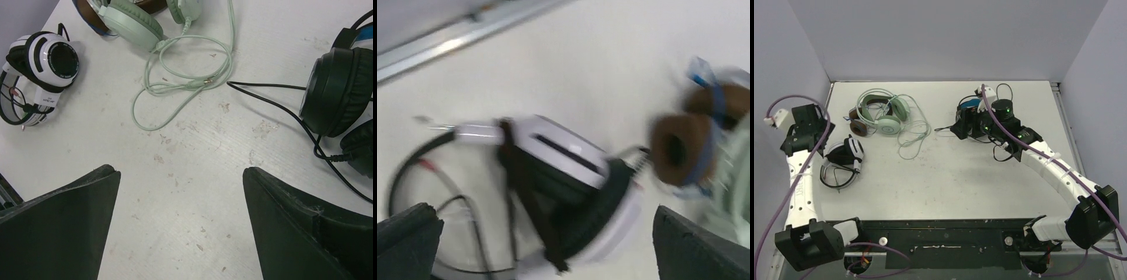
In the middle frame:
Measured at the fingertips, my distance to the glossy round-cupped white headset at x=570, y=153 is 0.131 m.
